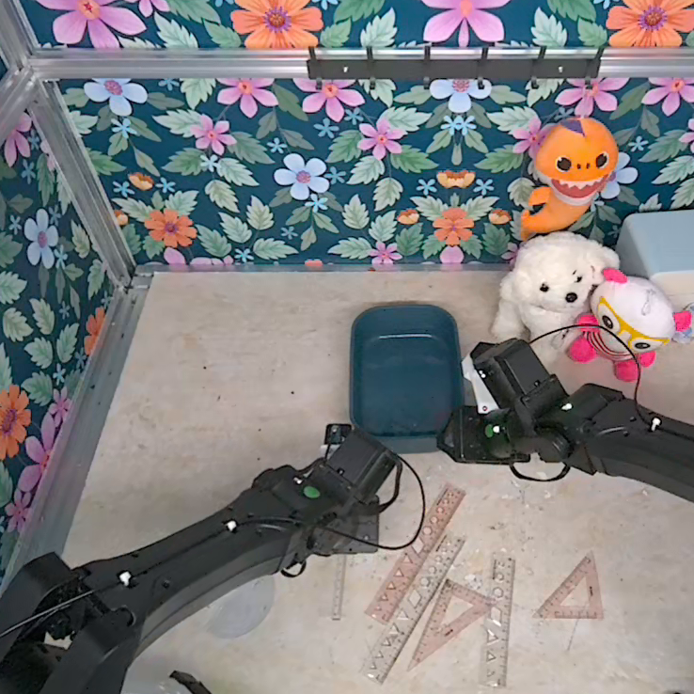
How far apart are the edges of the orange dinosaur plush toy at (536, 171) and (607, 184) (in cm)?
10.5
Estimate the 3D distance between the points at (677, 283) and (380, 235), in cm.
50.3
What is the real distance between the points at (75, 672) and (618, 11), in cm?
93.3
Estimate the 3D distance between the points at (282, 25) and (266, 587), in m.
0.741
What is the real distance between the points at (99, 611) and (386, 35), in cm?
78.2
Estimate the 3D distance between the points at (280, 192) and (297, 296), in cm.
18.2
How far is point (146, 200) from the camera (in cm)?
116.0
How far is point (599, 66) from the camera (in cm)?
93.6
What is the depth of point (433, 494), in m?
0.958
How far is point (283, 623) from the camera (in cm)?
85.1
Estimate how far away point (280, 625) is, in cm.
84.9
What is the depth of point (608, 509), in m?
0.946
